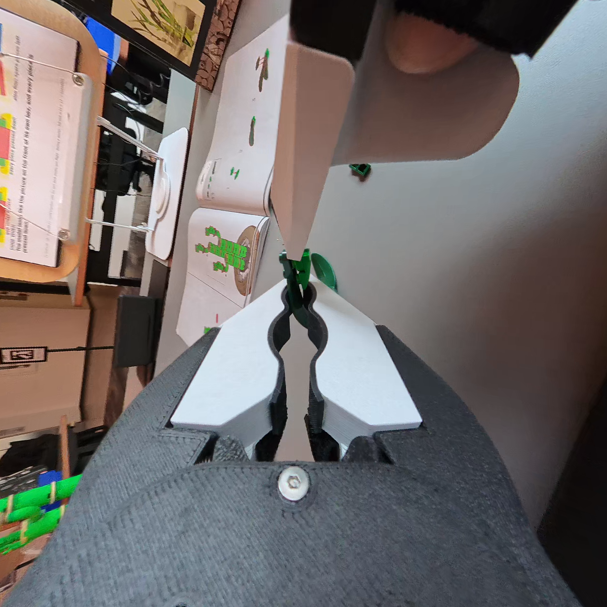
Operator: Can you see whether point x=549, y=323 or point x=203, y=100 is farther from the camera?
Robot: I think point x=203, y=100.
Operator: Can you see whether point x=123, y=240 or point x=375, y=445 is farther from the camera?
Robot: I think point x=123, y=240.
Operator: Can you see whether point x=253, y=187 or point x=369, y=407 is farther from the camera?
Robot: I think point x=253, y=187.
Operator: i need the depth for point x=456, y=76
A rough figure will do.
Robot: Point x=456, y=76 sits about 6 cm away.
